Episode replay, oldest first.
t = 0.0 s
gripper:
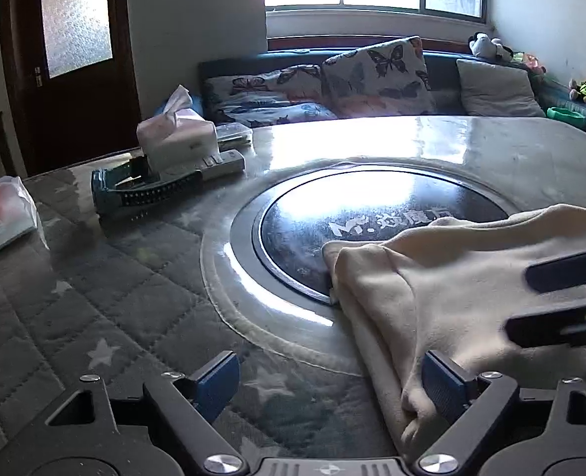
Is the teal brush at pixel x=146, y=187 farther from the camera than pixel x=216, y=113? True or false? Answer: false
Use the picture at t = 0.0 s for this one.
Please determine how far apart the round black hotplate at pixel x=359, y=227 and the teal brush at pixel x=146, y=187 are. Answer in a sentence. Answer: The estimated distance from the teal brush at pixel x=146, y=187 to the round black hotplate at pixel x=359, y=227 is 21.7 centimeters.
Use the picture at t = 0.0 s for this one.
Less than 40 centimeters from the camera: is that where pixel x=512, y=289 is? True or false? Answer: true
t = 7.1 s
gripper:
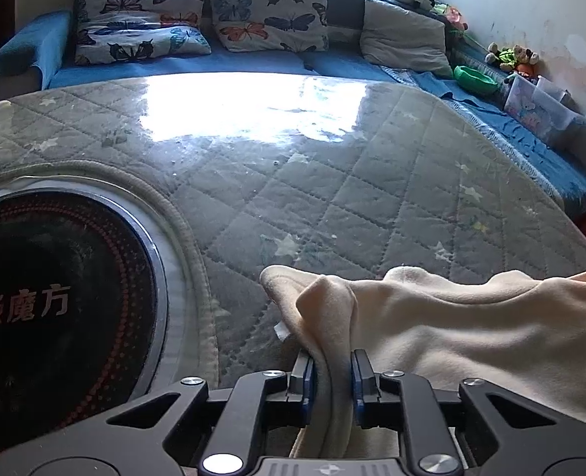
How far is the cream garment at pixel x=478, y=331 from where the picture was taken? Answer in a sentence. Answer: The cream garment at pixel x=478, y=331 lies at roughly 19.1 centimeters from the camera.
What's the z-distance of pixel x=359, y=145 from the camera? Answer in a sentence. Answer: Pixel x=359, y=145 sits 38.6 centimeters from the camera.
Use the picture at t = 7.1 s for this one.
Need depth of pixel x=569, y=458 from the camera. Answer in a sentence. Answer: The distance between the lens and pixel x=569, y=458 is 4.5 centimeters.
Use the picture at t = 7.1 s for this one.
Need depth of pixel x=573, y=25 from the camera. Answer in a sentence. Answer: The camera's distance to pixel x=573, y=25 comes out to 140.1 centimeters.
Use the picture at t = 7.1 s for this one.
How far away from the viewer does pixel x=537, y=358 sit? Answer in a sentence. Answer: Pixel x=537, y=358 appears at a camera distance of 17.5 centimeters.
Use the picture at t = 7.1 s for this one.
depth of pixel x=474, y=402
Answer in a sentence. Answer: As far as I can tell, pixel x=474, y=402 is 7.6 centimeters from the camera.
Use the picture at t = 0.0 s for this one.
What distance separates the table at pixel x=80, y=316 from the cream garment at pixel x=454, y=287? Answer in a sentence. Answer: The straight-line distance between the table at pixel x=80, y=316 and the cream garment at pixel x=454, y=287 is 24.7 centimeters.
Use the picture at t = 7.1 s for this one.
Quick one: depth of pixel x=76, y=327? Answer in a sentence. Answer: The range from the camera to pixel x=76, y=327 is 18.5 centimeters.
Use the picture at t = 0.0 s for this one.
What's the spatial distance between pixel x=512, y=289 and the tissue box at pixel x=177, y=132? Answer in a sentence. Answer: The real-world distance between pixel x=512, y=289 and the tissue box at pixel x=177, y=132 is approximately 38.0 centimeters.
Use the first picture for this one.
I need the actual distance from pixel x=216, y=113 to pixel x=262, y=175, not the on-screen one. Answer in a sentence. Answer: Taking depth into account, pixel x=216, y=113 and pixel x=262, y=175 are 148.2 centimeters apart.
